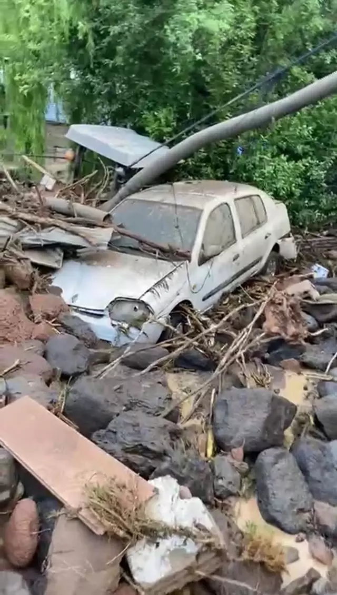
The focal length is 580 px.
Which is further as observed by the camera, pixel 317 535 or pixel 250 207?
pixel 250 207

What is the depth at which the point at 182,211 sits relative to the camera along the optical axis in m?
6.93

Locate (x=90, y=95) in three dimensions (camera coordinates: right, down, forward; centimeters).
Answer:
(-141, -365, 1050)

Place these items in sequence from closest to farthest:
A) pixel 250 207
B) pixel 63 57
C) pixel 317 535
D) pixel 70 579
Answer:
pixel 70 579 → pixel 317 535 → pixel 250 207 → pixel 63 57

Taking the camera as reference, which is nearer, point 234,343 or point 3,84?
point 234,343

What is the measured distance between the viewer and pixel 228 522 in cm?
391

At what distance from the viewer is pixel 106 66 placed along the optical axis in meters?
9.90

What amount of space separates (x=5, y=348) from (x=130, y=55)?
20.2ft

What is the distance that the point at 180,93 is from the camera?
9.96 m

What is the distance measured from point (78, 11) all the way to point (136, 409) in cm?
732

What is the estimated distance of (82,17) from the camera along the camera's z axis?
9.38m

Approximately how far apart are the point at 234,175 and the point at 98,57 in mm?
3114

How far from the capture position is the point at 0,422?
3.88 meters

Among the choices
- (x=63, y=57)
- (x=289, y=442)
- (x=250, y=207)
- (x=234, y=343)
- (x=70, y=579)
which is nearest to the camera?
(x=70, y=579)

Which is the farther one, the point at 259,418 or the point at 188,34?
the point at 188,34

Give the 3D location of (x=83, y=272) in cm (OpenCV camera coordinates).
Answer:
(-92, -27, 636)

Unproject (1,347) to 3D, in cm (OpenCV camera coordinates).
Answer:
(-149, 45, 520)

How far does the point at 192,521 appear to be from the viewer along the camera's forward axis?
10.8 ft

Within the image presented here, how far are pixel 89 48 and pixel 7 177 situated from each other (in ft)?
9.69

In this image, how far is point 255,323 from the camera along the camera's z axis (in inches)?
255

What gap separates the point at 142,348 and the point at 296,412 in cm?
152

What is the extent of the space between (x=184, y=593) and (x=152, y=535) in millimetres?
429

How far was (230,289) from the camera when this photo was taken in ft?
23.7
